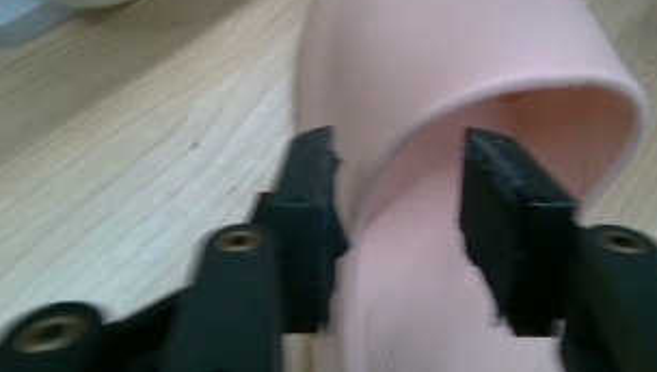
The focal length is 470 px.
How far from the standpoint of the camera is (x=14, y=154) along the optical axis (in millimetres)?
168

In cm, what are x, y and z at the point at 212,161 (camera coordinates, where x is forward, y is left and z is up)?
(17.8, 4.3, 1.0)

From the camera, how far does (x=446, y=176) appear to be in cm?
19.0

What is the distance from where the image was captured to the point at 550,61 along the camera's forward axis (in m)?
0.11

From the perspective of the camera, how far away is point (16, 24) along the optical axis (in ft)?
0.57

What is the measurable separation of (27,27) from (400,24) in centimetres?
14.0

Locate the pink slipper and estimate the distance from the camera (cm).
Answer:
(467, 31), 12.9 cm

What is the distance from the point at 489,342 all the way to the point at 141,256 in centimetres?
12.9

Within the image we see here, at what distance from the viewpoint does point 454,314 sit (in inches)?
6.89

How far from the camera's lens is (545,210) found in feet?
0.24

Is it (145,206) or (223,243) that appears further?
(145,206)

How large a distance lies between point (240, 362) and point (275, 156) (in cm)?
13.3

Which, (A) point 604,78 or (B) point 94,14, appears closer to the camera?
(A) point 604,78

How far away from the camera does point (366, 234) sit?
0.18 metres

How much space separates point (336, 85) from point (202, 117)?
5.6cm

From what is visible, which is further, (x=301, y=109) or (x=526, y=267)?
(x=301, y=109)

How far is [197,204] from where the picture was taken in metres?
0.17

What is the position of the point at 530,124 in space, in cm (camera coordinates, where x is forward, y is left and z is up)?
(18.3, -8.1, 2.5)
